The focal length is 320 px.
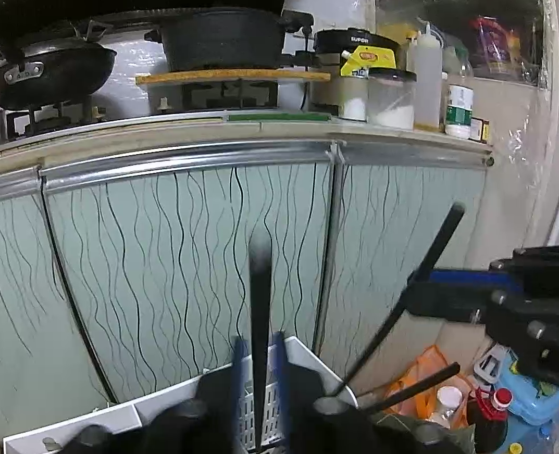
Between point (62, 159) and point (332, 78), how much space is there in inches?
23.28

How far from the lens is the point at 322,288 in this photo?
1.946 feet

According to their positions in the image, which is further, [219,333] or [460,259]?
[460,259]

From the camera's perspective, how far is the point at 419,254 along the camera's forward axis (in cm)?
64.5

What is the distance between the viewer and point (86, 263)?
0.425 m

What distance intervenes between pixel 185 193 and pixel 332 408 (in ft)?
1.360

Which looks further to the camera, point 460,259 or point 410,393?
point 460,259

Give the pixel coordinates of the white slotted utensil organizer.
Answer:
(298, 357)

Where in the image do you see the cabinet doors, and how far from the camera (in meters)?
(163, 258), 0.470 meters

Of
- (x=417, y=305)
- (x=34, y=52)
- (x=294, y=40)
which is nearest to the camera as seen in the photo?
(x=417, y=305)

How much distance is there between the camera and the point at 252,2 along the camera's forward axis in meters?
0.785

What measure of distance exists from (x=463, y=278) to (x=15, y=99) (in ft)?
2.490

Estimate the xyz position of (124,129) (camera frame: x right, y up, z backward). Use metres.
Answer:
(-0.219, 0.147, -0.410)

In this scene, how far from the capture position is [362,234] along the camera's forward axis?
56.4 centimetres

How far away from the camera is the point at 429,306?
136 millimetres

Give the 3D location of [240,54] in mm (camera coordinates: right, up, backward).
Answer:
(-74, 365, -602)

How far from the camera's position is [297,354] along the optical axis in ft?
0.783

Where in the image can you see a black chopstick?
(259, 341)

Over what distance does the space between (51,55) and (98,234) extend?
1.250 ft

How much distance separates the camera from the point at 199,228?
47.4 cm
